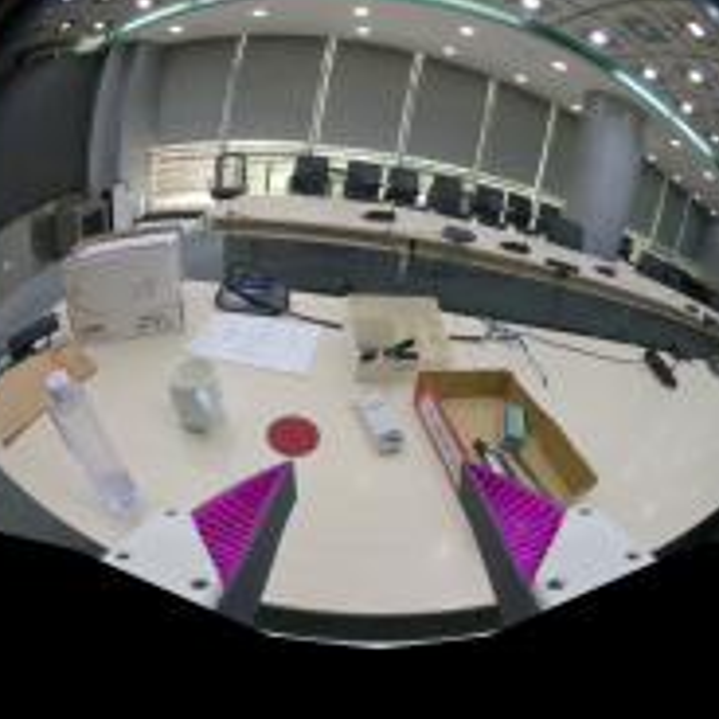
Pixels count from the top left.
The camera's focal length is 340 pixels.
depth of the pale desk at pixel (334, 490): 49 cm.
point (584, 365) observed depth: 91 cm.
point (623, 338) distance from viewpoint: 263 cm.
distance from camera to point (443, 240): 191 cm.
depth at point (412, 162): 485 cm.
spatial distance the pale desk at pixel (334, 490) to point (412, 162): 560 cm.
